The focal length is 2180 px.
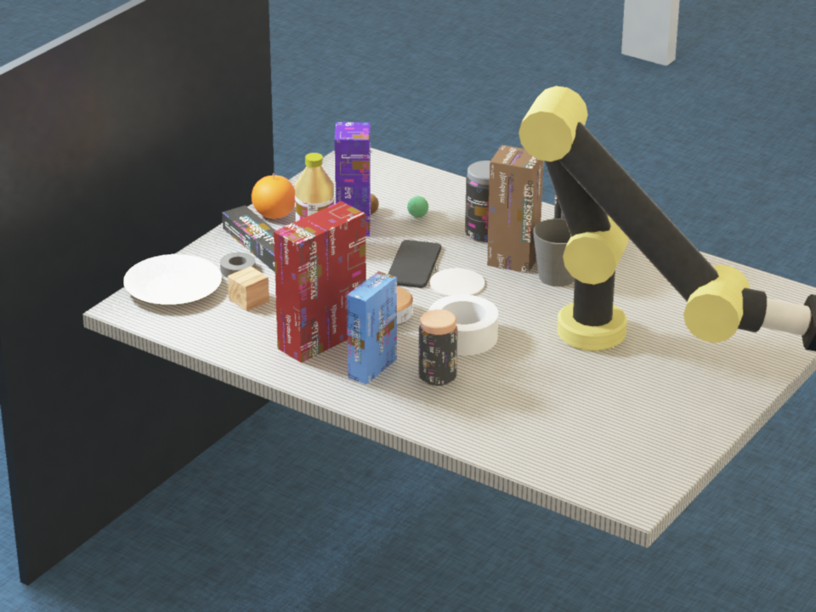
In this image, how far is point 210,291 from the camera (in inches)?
147.27

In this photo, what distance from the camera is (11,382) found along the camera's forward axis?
3928 mm

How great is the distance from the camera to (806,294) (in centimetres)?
378.1

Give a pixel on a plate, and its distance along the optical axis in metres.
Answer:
(172, 279), 3.809 metres

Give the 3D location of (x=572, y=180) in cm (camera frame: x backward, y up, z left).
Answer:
(-349.7, 20.1, -26.4)

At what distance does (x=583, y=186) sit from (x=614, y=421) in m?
0.376

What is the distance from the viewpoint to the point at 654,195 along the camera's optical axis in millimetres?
5500

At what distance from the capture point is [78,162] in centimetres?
390.2

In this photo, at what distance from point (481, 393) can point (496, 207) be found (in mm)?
420

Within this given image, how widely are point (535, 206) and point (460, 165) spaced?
6.071 ft

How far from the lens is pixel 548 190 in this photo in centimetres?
551.7

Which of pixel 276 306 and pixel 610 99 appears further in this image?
pixel 610 99

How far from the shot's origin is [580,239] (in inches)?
138.89

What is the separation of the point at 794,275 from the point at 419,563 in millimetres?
1418

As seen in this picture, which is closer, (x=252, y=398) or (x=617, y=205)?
(x=617, y=205)

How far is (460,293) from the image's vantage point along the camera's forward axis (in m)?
3.771

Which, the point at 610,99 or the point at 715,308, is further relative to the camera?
the point at 610,99

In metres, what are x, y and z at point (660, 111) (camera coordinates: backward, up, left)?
(-5.905, 0.526, -0.685)
